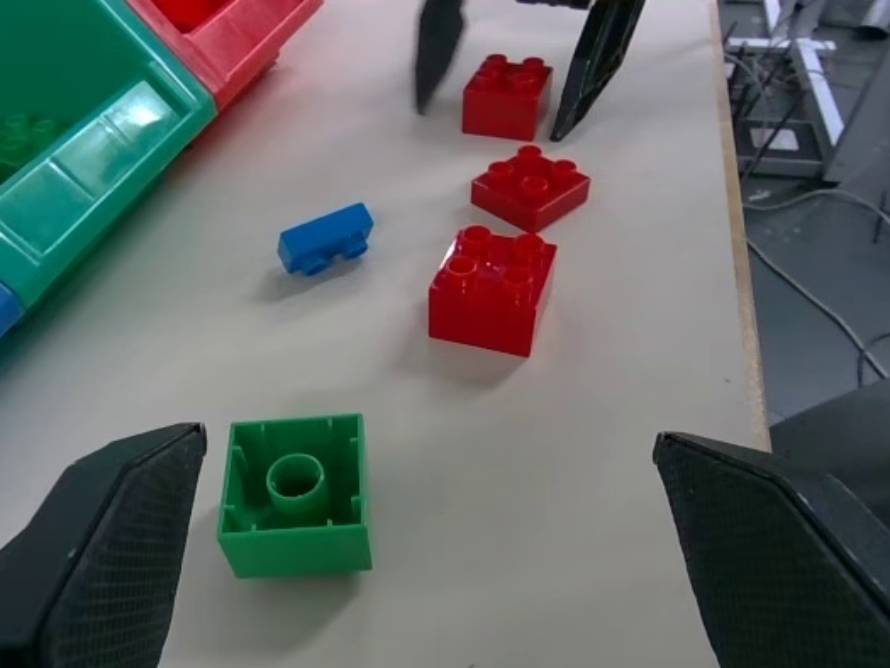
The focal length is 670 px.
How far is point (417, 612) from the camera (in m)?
0.151
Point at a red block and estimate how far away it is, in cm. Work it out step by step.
Location: (492, 283)
Opposite edges: (435, 276), (547, 299)
Size in pixels = sqrt((547 - 435)^2 + (299 - 276)^2) = 114 px
Real size ≈ 3.3 cm
Depth = focal length * real size / size in pixels = 670 * 3.3 / 114 = 19.4 cm
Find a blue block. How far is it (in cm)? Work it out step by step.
Location: (334, 236)
Opposite edges: (282, 259), (372, 224)
Size in pixels = sqrt((372 - 282)^2 + (259 - 224)^2) = 97 px
Real size ≈ 3.3 cm
Depth = focal length * real size / size in pixels = 670 * 3.3 / 97 = 22.8 cm
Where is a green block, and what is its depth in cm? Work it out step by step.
Location: (292, 517)
Opposite edges: (287, 418), (296, 576)
Size in pixels = sqrt((296 - 287)^2 + (576 - 418)^2) = 158 px
Real size ≈ 3.7 cm
Depth = focal length * real size / size in pixels = 670 * 3.7 / 158 = 15.7 cm
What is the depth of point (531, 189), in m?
0.232
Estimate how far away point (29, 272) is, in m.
0.195
